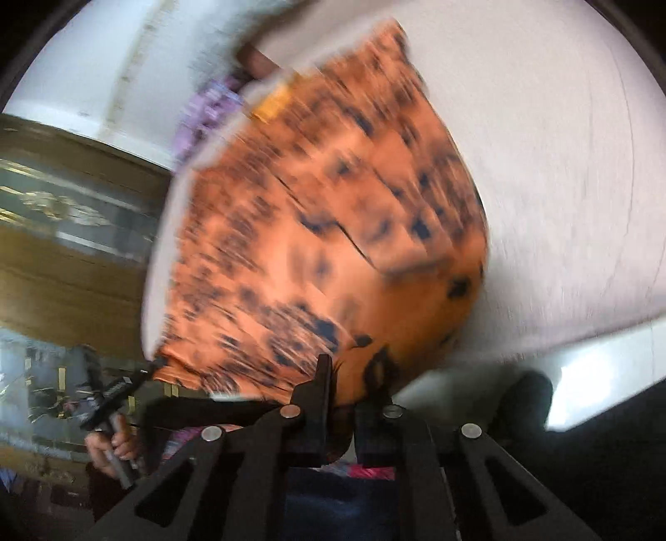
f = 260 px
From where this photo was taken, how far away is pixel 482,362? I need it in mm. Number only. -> 110
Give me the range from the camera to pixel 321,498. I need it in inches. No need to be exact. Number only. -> 8
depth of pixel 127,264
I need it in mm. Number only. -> 900
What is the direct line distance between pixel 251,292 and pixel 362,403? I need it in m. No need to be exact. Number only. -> 0.18
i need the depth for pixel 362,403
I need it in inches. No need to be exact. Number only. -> 3
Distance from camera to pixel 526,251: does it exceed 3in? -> Yep.
